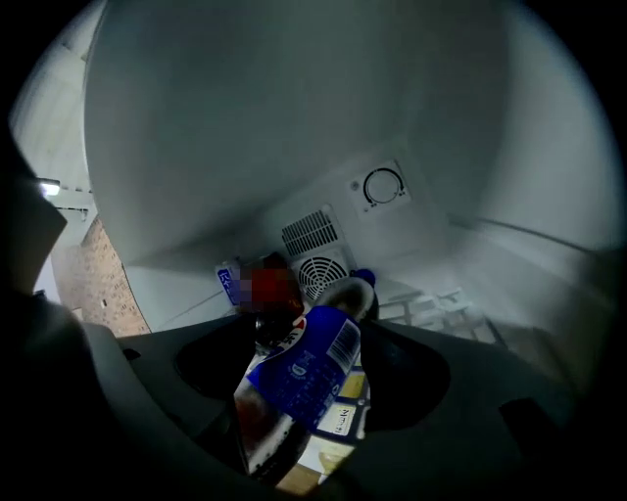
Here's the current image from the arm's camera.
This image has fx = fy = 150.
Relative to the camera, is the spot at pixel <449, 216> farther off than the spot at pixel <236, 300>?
No

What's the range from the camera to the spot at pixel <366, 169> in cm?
~15.7 centimetres

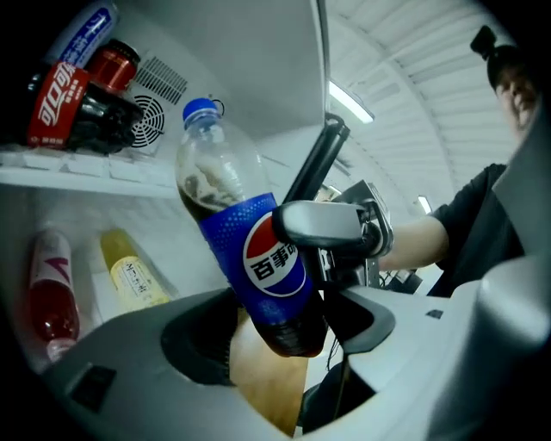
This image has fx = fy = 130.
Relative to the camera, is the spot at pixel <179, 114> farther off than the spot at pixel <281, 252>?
Yes

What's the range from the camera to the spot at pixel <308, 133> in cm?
~22.0 centimetres

